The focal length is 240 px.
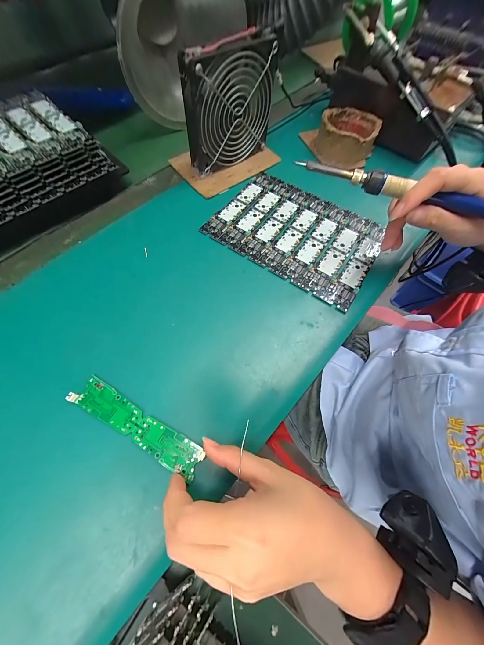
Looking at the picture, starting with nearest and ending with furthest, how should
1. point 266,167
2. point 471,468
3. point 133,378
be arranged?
1. point 471,468
2. point 133,378
3. point 266,167

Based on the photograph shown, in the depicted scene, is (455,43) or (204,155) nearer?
(204,155)

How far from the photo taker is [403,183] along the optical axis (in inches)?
8.32

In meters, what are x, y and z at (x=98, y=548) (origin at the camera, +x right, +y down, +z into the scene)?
(-0.104, 0.164, 0.176)

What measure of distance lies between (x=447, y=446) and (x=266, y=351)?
15.9 cm

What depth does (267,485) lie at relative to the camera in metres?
0.167

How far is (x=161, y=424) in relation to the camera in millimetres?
208

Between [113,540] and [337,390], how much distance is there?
32.4cm

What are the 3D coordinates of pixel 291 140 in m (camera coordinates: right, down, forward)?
(0.082, -0.302, 0.402)

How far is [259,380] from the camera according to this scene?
24.4 cm

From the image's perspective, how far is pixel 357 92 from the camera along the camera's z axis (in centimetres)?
37.7

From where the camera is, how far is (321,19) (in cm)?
46.5

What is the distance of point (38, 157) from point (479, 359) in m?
0.457

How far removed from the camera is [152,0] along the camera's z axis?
0.307m

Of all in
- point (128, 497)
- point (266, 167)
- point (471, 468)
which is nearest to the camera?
point (471, 468)

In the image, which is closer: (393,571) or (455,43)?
(393,571)

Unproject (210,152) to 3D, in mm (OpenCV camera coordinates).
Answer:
(-41, -226, 321)

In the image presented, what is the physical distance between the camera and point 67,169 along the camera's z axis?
0.280m

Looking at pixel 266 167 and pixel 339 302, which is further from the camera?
pixel 266 167

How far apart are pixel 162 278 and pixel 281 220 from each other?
0.557 feet

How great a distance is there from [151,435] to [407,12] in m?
0.643

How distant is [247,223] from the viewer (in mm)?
312

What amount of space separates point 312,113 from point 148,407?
55.3 centimetres
